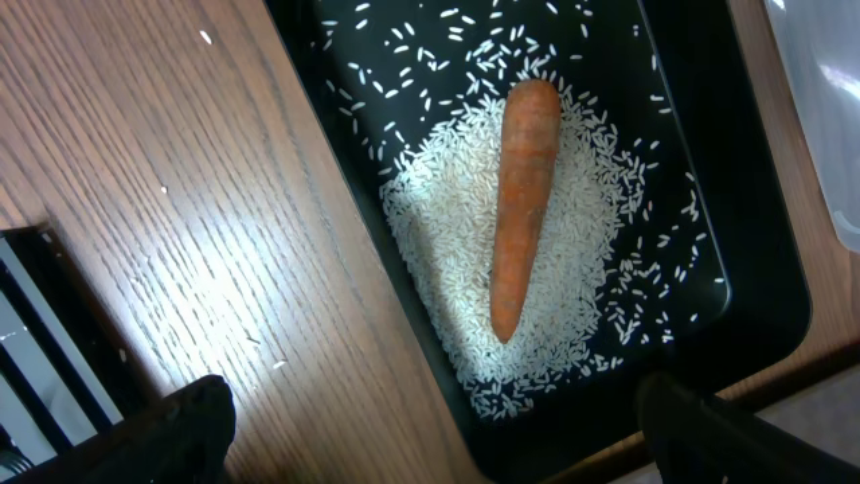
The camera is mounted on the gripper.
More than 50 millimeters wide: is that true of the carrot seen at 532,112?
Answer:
no
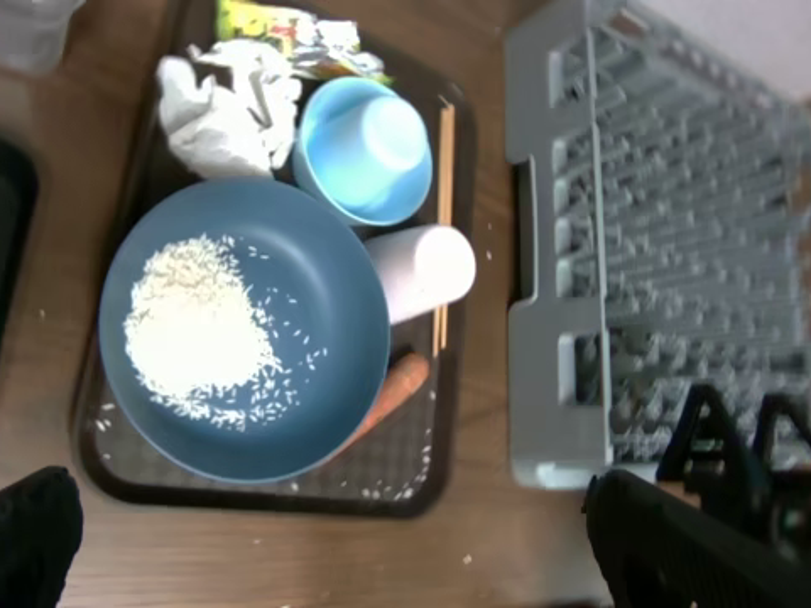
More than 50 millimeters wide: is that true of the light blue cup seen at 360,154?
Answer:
yes
